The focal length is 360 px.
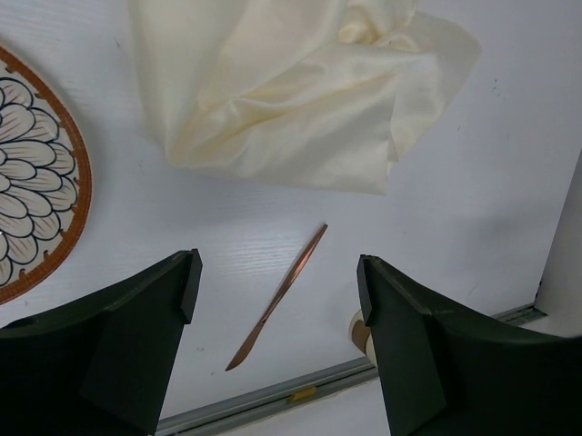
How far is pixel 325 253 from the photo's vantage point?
44.0cm

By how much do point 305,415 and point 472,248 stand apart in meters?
0.371

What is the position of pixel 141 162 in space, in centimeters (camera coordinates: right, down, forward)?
(-13.1, -5.2, 31.1)

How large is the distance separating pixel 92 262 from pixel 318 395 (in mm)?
363

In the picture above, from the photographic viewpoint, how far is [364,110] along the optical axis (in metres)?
0.330

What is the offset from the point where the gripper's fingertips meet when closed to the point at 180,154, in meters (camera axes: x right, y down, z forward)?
(-0.084, -0.071, 0.141)

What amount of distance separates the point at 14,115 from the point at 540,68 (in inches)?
25.61

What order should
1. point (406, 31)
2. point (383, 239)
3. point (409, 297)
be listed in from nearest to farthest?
point (409, 297), point (406, 31), point (383, 239)

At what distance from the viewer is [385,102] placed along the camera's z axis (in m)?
0.333

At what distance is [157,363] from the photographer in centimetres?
11.4

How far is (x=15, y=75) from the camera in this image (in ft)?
0.770

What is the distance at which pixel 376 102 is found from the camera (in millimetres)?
331

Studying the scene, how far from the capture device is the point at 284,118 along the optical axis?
0.317 meters

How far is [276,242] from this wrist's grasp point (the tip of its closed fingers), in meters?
0.252

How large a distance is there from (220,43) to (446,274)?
0.476m

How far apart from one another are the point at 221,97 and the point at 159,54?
5.9 centimetres

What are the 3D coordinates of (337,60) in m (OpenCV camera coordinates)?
(0.041, -0.140, 0.309)

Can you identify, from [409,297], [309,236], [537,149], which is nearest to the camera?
[409,297]

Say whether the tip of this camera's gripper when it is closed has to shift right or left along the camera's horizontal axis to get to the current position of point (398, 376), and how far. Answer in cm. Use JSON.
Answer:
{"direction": "right", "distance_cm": 3.7}

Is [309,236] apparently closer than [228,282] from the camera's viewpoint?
No

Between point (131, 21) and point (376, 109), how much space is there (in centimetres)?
22.0

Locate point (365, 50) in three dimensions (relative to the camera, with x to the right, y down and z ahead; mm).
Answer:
(66, -152, 315)

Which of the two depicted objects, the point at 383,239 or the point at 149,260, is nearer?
the point at 149,260

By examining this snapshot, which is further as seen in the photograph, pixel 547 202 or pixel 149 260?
pixel 547 202

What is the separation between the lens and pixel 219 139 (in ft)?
1.017

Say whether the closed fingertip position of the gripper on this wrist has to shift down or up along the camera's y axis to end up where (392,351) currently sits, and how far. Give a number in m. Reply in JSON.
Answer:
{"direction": "down", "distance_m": 0.023}

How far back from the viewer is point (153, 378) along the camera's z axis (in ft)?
0.361
